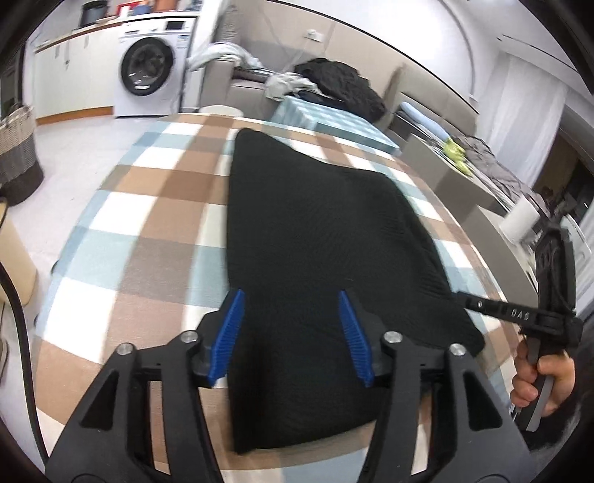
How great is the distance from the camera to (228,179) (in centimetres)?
30.0

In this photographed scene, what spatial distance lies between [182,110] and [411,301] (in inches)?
90.26

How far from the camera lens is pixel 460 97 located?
2.426 metres

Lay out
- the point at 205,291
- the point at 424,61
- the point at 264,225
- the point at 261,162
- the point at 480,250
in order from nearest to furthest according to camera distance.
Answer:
the point at 205,291, the point at 264,225, the point at 261,162, the point at 480,250, the point at 424,61

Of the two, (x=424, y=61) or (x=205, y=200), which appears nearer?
(x=205, y=200)

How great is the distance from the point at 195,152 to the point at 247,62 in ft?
5.731

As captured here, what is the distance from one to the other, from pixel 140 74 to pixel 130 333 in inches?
92.07

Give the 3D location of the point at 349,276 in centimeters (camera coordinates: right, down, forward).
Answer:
(6.3, 4.2, 23.3)

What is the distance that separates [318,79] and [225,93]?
79.7 cm

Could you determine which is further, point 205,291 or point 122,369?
point 205,291

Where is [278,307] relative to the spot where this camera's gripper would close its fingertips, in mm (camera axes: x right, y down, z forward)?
(-8, 26, 61)

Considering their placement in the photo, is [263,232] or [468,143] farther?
[468,143]

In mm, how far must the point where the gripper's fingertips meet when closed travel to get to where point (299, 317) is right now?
68

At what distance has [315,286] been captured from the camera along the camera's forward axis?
0.702 ft

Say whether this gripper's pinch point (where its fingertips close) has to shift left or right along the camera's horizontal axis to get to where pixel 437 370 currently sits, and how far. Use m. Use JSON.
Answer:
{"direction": "right", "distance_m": 0.053}

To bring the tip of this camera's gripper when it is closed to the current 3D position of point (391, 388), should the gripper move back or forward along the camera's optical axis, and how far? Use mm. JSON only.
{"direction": "back", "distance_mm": 78}

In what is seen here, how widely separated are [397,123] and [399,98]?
13.91 inches

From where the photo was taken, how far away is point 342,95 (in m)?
1.678

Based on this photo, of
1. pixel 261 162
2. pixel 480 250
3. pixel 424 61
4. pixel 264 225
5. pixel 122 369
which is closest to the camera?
pixel 122 369

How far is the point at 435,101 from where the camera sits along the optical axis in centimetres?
240.7

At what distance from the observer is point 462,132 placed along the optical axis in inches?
112.59

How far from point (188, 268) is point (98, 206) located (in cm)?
15.7

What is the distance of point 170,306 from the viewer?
16.8cm

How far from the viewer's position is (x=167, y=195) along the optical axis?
10.28 inches

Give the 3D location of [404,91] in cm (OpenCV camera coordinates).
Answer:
(148.7, -186.0, 224.8)

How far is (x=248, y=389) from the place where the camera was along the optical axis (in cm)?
13.7

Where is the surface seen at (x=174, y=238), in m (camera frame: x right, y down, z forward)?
(-0.119, 0.003, 0.220)
